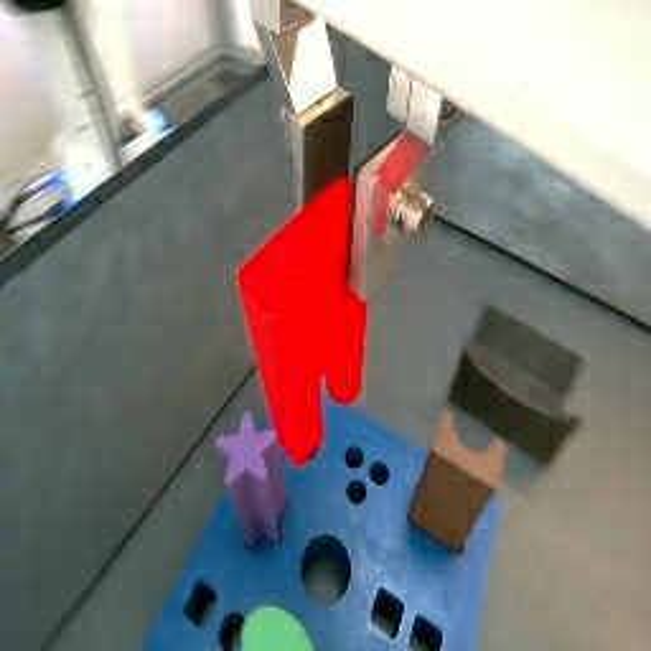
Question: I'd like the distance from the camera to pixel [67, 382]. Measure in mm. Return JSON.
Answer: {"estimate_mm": 370}

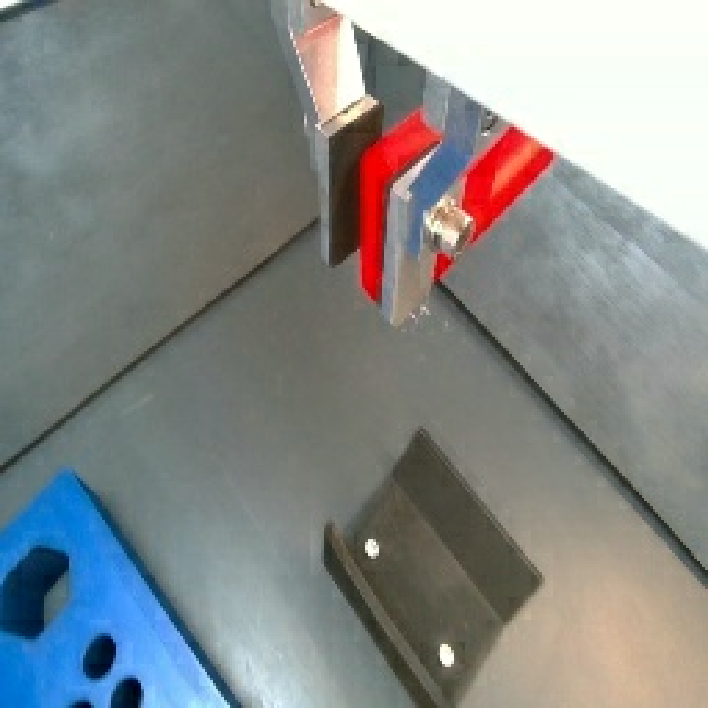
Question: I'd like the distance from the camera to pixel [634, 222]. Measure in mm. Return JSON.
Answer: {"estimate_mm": 361}

